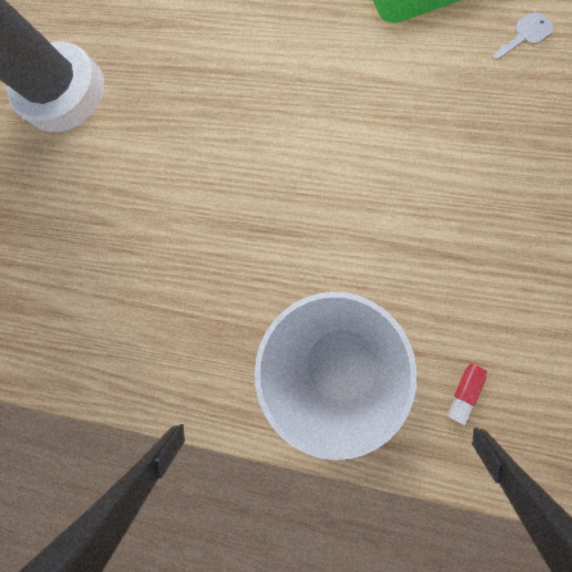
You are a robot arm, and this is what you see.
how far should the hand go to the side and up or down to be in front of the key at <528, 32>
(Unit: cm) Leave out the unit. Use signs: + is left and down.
-18.0, -22.6

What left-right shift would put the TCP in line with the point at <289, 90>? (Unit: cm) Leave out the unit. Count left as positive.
3.7

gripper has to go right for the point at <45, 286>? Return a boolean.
False

